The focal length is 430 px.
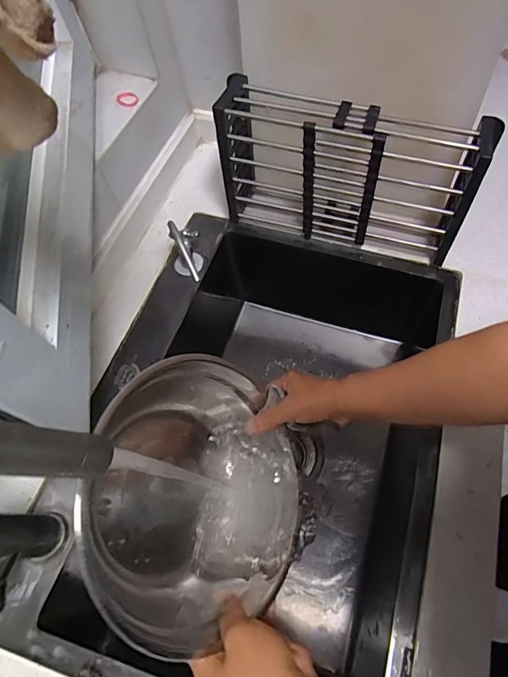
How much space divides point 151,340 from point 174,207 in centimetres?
24.7

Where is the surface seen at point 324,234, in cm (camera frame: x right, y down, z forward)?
(11.5, -16.9, 66.5)

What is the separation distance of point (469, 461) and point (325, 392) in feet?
0.706

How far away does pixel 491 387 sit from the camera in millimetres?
350

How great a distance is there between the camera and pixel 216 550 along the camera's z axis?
0.483m

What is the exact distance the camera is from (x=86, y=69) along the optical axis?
2.181 feet

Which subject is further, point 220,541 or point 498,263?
point 498,263

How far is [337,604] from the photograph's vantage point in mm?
640

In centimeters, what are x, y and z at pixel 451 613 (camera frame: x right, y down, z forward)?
(20.9, 28.7, 45.0)

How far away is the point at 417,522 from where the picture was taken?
49.6 centimetres

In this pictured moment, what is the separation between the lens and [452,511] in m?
0.490

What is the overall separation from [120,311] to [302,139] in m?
0.362

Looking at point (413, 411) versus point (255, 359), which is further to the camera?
point (255, 359)

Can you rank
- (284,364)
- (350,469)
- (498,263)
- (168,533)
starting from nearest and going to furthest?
(168,533)
(498,263)
(350,469)
(284,364)

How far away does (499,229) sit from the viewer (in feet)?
2.138

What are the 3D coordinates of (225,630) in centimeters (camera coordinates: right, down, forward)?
(-2.1, 24.2, 38.0)

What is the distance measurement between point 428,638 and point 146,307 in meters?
0.547

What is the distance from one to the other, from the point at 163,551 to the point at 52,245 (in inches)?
12.70

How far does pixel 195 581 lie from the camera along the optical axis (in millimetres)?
458

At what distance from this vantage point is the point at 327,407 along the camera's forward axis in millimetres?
467

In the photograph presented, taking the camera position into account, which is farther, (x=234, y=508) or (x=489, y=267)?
(x=489, y=267)

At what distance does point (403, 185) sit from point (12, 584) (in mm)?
650

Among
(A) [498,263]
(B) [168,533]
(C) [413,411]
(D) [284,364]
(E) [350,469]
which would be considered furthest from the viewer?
(D) [284,364]
